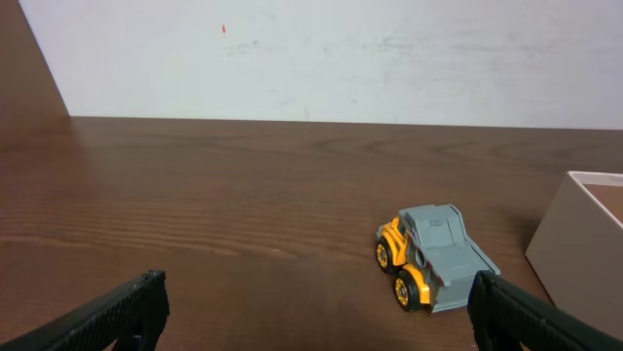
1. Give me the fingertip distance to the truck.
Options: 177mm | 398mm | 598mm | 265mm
177mm
